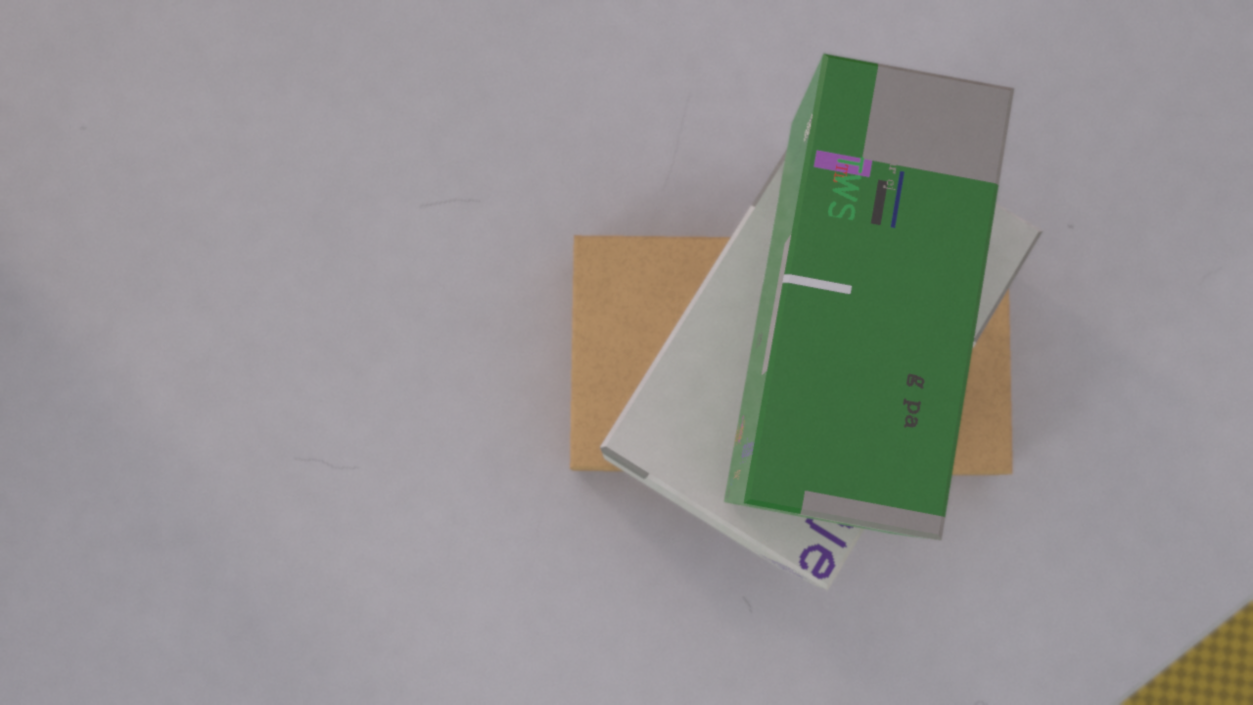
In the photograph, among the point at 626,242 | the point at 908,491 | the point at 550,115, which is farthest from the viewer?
the point at 550,115

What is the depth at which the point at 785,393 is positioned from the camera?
7.78 inches

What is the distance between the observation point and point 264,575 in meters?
0.326

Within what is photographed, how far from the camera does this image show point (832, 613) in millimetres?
326

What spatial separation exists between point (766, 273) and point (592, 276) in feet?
0.284

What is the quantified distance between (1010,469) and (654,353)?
0.284 feet

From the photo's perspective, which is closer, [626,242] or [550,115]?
[626,242]

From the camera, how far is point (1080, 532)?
0.328 meters

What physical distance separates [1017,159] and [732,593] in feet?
0.427

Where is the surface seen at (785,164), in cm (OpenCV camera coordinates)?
(2.8, -3.3, 23.8)

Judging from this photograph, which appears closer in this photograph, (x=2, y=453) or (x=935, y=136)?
(x=935, y=136)

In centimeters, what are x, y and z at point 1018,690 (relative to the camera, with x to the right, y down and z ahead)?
(9.5, 8.2, 32.4)

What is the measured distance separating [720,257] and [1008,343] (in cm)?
10.3

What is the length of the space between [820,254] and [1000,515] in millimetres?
153

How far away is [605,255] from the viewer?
1.031 ft

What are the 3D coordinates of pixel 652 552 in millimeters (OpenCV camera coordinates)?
(6, 49, 327)

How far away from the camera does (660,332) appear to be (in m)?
0.312

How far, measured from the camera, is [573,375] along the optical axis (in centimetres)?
31.2

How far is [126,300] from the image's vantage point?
1.093 feet

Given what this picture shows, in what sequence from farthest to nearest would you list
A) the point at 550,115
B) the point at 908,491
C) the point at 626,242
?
1. the point at 550,115
2. the point at 626,242
3. the point at 908,491

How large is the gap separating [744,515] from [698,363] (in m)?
0.028

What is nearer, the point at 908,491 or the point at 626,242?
the point at 908,491

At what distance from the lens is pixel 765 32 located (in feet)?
1.119
